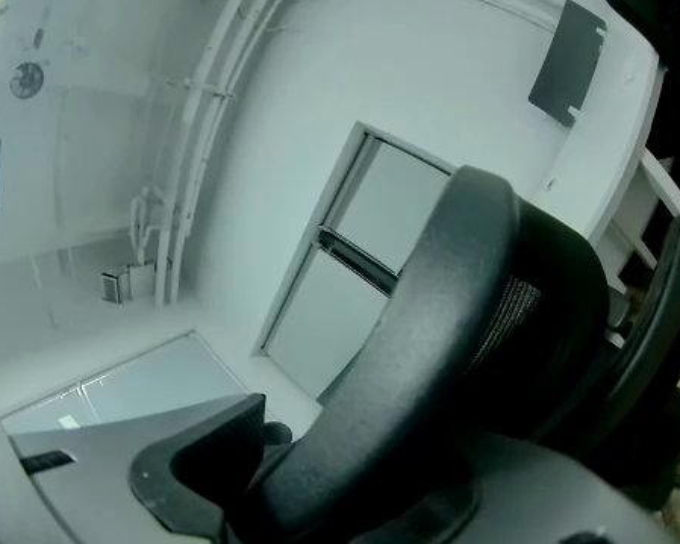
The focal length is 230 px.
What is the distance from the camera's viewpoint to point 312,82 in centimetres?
124.5

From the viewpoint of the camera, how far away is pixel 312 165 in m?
1.377

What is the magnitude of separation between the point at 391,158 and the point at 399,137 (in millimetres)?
223

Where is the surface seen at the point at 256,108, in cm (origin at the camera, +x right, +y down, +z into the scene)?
(-58.4, -123.7, 145.5)

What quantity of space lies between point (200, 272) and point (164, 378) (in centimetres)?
113.2

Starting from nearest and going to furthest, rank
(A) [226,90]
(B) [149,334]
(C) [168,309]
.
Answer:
1. (A) [226,90]
2. (B) [149,334]
3. (C) [168,309]

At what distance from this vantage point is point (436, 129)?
104.6 centimetres

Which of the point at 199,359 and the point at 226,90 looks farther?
the point at 199,359

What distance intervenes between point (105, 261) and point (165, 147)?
149.7 centimetres

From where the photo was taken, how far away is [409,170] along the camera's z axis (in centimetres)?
132.9

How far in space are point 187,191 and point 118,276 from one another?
110.8 centimetres

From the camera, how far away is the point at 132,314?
5.574 feet

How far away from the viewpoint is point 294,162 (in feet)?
4.676

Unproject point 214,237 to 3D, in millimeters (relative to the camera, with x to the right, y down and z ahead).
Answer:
(-1161, -340, 1935)

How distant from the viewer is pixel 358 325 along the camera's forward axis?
5.354 ft

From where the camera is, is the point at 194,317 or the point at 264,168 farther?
the point at 194,317

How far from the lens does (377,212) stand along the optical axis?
4.806 feet

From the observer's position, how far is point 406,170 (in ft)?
4.380

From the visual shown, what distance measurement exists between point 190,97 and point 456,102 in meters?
1.603

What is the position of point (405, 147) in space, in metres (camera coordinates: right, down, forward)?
(0.394, -0.729, 1.272)

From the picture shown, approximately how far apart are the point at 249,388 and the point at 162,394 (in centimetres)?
74.2

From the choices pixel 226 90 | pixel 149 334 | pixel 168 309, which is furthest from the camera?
pixel 168 309

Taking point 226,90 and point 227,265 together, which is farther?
point 227,265
